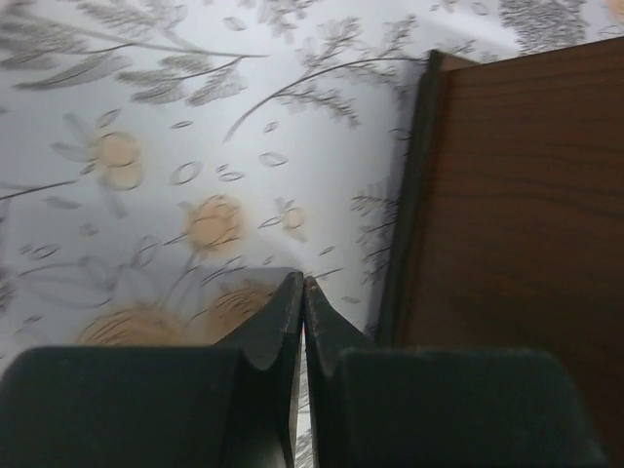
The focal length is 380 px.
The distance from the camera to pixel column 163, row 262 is 13.0 centimetres.
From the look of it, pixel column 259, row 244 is 14.3 centimetres from the camera.
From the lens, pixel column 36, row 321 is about 11.8 centimetres away.
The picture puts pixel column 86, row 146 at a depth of 11.3 centimetres.
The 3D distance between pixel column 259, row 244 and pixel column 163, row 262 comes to 3.5 centimetres.
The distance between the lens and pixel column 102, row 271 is 12.3 centimetres.
